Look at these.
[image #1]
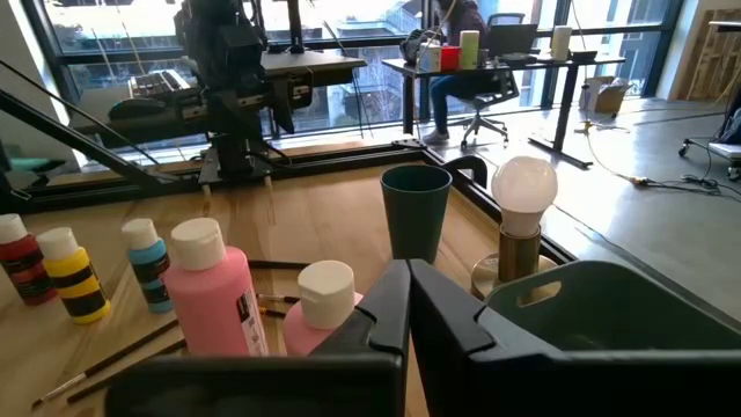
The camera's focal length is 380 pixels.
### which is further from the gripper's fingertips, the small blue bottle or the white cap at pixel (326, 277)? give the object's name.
the small blue bottle

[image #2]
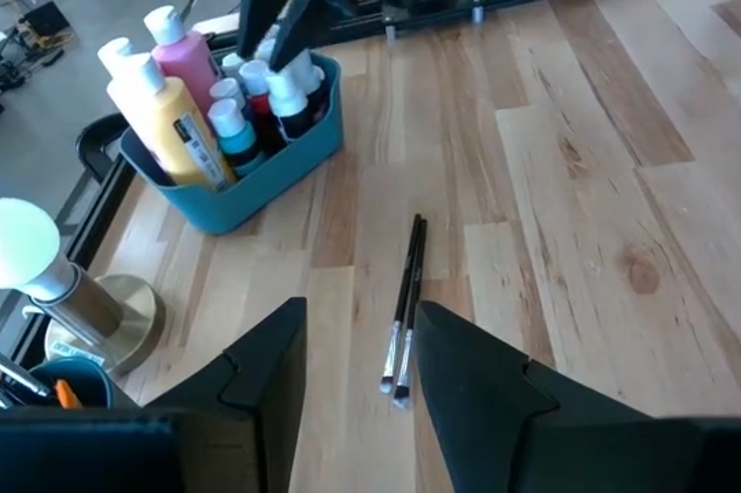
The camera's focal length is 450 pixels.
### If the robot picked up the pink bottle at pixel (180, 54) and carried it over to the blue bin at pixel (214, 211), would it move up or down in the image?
down

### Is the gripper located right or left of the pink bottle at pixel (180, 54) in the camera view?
right

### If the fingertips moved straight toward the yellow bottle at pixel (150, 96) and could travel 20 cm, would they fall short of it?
yes

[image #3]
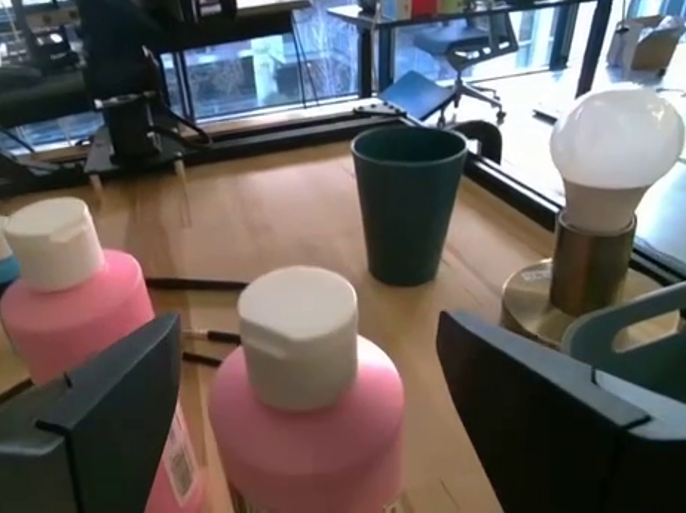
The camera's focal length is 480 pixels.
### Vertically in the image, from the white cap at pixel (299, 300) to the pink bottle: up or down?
down

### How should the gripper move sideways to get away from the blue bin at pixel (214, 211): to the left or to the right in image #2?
right

